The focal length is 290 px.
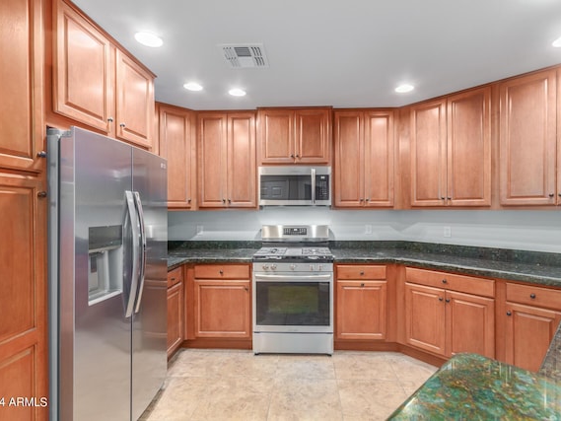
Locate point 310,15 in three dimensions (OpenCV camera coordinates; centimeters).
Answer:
(17, -110, 163)

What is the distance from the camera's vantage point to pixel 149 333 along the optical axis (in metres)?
2.01

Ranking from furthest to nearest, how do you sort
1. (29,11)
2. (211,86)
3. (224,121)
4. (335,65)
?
1. (224,121)
2. (211,86)
3. (335,65)
4. (29,11)

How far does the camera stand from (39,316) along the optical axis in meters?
1.38

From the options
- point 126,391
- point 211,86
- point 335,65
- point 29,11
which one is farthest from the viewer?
point 211,86

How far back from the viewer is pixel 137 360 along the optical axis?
1.87 m

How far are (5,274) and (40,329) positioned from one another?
327 mm

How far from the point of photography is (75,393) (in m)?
1.41

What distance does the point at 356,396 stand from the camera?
2159 mm

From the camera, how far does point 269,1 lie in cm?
153

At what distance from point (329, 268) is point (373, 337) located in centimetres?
80

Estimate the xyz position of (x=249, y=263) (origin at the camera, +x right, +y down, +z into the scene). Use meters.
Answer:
(-0.29, 0.52, 2.88)

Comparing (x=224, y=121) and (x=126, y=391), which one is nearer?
(x=126, y=391)

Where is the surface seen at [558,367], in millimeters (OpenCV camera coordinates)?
(781, 440, 780)

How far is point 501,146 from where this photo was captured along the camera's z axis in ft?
7.74

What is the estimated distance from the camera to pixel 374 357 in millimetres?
2736

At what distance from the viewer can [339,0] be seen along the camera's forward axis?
1508mm

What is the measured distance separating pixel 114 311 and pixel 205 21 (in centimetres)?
172

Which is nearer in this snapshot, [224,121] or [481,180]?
[481,180]

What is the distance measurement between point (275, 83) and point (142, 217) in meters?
1.57

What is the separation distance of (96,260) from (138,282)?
0.27 metres

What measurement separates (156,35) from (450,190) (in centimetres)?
266

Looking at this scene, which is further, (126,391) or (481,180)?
(481,180)
